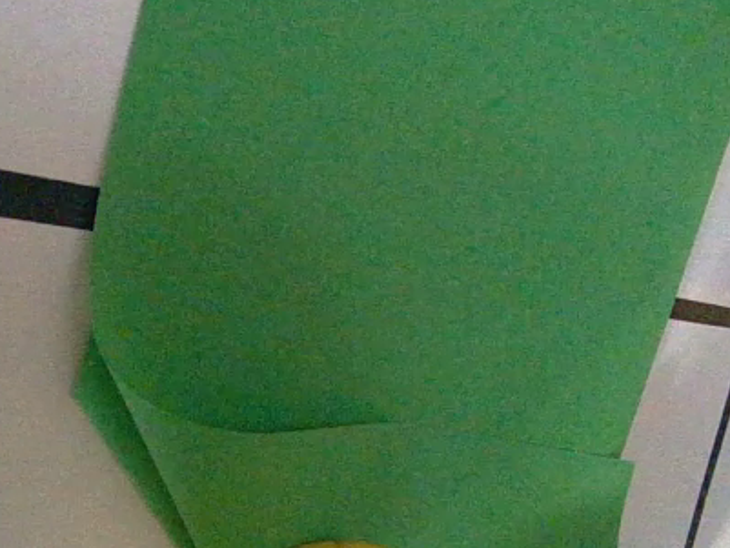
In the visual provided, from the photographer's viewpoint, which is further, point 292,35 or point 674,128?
point 674,128

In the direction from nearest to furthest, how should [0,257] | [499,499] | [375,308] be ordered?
1. [0,257]
2. [375,308]
3. [499,499]

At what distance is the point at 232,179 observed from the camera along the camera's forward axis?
7.3cm

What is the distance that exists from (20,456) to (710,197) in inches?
4.74

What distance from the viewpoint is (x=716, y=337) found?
0.478 feet

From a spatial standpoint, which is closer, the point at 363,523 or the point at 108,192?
the point at 108,192

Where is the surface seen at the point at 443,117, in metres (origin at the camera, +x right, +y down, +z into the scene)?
(0.009, -0.019, 0.089)

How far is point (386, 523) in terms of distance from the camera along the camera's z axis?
0.314 ft

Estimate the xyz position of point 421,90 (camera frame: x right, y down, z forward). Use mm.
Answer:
(6, -21, 86)

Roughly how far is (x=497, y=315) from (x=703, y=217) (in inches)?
2.16

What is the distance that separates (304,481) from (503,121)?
52 millimetres

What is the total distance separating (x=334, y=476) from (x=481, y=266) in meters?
0.034

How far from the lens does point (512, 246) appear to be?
0.102 meters

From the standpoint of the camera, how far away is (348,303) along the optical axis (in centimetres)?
8.5

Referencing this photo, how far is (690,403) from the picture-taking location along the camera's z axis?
0.475 feet

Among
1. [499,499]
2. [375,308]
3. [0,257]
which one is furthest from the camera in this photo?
[499,499]

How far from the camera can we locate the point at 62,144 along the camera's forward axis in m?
0.062

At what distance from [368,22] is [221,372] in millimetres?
41

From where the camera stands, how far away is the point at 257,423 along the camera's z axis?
0.080 metres

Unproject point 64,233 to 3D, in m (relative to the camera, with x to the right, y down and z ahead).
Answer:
(-0.027, -0.004, 0.064)

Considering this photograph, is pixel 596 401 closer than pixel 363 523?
No

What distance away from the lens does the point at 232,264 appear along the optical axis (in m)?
0.075
